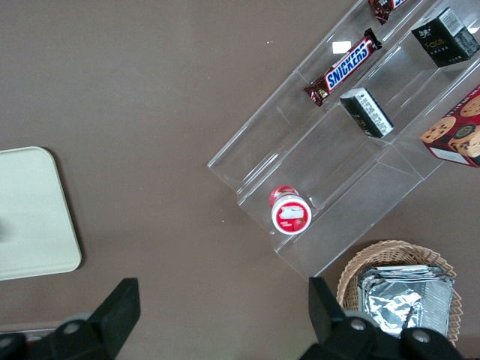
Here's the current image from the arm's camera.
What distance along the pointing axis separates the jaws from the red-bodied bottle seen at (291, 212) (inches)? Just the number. 9.7
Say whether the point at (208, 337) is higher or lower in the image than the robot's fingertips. lower
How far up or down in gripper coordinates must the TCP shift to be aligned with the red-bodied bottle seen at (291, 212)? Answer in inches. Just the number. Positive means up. -0.9
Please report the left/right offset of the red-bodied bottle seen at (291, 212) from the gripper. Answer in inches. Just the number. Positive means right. 2.9
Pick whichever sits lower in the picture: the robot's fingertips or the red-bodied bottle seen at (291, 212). the robot's fingertips
